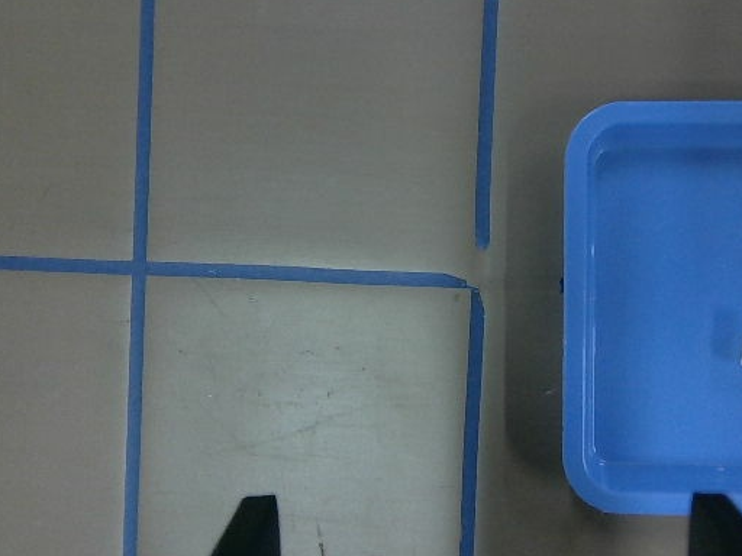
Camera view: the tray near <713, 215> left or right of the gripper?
Right.

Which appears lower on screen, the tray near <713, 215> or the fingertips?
The fingertips.

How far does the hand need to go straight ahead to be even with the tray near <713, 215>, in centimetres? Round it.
About 30 centimetres.

